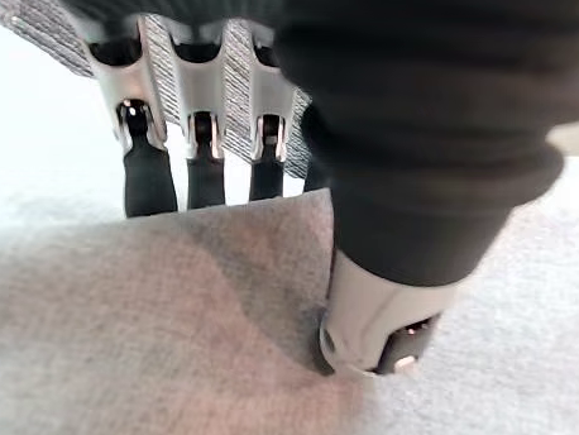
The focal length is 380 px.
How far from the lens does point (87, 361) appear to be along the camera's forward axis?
0.099 m

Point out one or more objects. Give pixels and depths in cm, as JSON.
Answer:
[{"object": "cushion", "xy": [76, 405], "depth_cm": 9.2}]

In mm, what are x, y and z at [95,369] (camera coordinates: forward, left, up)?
(98, 53, -41)

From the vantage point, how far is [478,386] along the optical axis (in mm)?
124

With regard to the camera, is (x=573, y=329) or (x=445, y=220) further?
(x=573, y=329)

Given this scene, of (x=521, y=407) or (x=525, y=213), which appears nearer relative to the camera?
(x=521, y=407)

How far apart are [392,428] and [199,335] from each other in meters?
0.064

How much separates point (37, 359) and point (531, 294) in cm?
16.2

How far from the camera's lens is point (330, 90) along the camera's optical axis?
0.192 feet

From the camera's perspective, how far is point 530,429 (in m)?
0.117

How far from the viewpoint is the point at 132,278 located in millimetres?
113

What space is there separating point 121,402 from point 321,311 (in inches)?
2.47

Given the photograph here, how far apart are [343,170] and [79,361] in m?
0.087

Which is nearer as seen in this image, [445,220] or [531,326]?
[445,220]

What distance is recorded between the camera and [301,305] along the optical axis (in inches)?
4.74

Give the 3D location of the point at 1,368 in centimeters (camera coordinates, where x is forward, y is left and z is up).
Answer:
(9.3, 7.5, -3.9)

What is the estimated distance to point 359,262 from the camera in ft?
0.246

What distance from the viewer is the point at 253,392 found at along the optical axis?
4.24 inches
